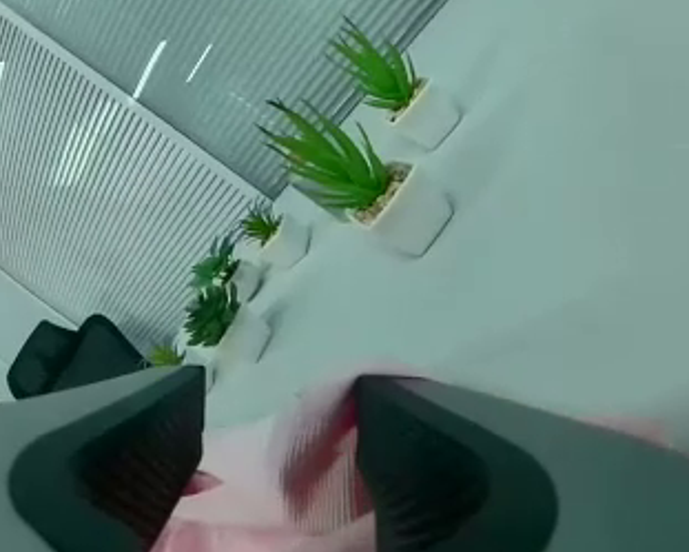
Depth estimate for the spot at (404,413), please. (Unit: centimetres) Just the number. 8.1
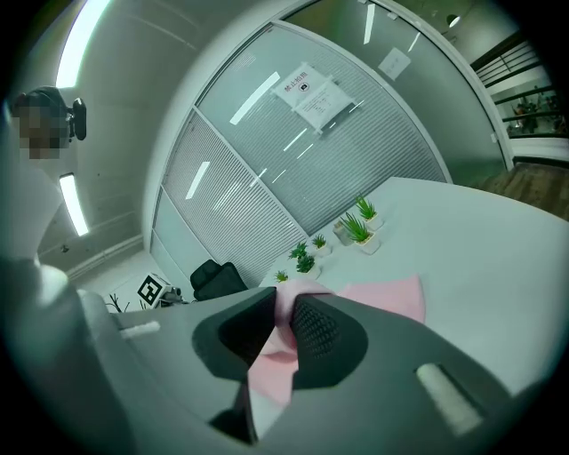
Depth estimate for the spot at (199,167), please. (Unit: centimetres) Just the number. 112.9
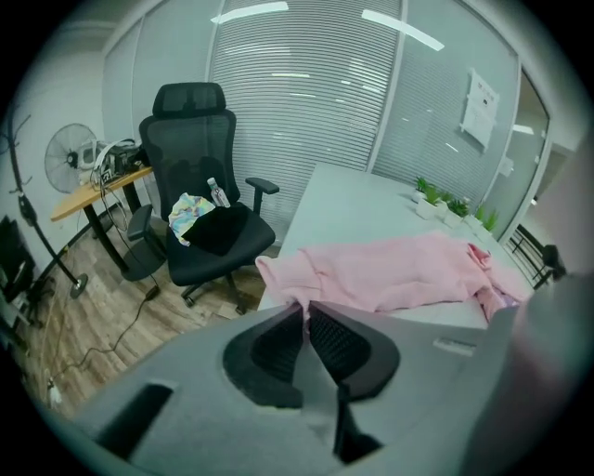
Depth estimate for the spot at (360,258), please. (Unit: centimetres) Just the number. 15.4
